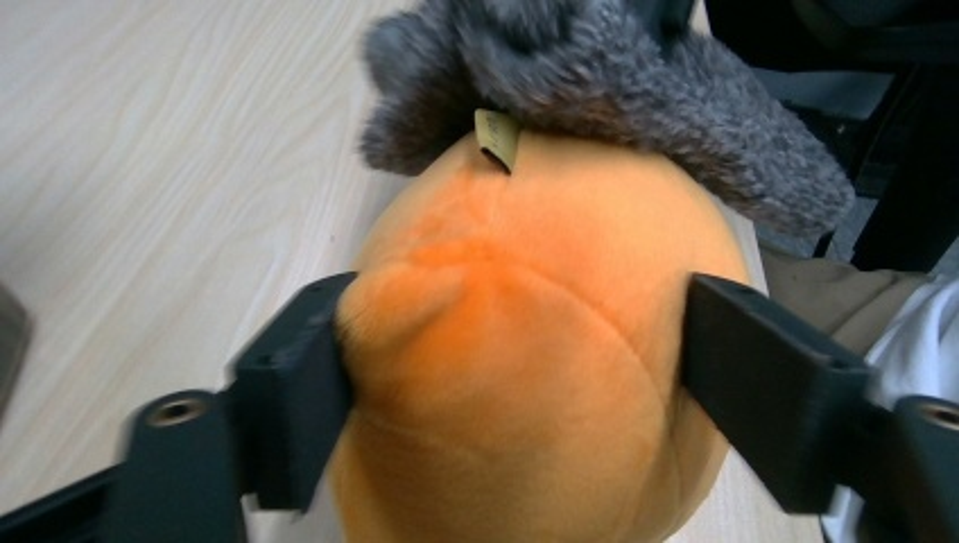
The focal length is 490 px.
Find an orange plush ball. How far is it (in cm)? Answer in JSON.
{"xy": [530, 435], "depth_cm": 7.8}
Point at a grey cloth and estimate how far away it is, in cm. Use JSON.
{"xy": [562, 62], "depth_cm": 10.5}
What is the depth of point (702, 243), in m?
0.100
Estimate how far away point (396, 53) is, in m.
0.130
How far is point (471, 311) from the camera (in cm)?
8.0
